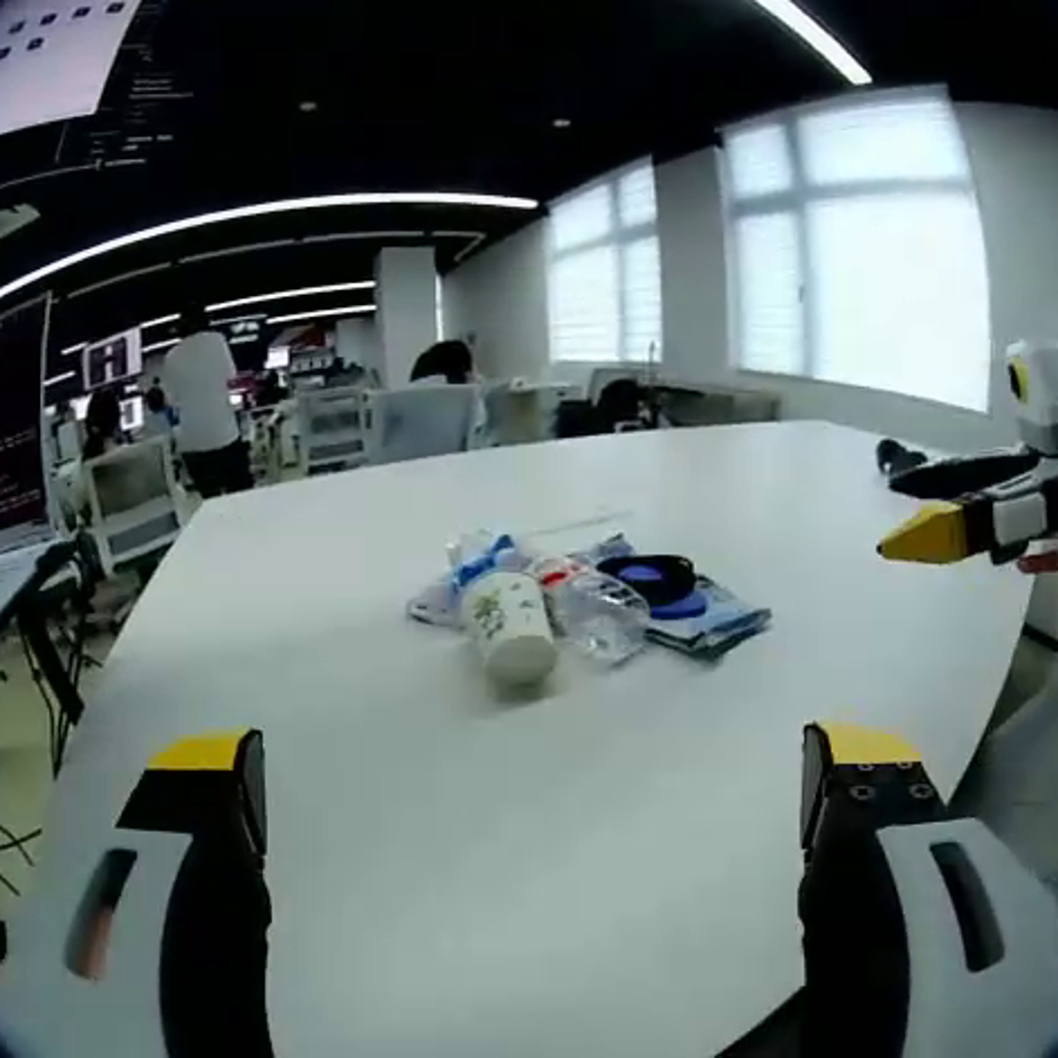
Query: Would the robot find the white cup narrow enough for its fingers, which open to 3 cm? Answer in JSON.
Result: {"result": false}
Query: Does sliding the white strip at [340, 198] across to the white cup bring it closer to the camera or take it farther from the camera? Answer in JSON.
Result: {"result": "closer"}
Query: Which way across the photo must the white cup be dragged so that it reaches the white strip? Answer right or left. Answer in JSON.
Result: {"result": "left"}
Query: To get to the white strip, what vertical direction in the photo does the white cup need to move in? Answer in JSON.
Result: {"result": "up"}
